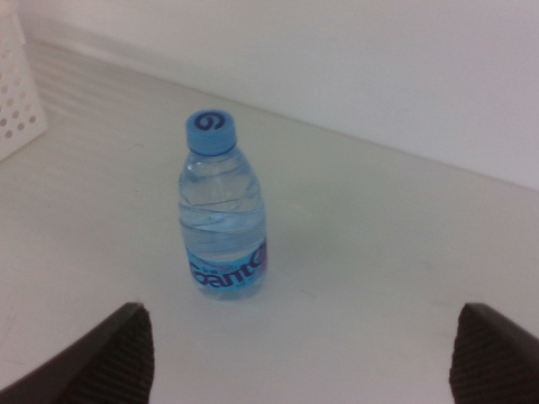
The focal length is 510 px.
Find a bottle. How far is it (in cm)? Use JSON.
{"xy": [222, 213], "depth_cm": 35.2}
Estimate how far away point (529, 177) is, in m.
0.51
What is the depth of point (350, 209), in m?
0.51
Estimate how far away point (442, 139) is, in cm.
52.9
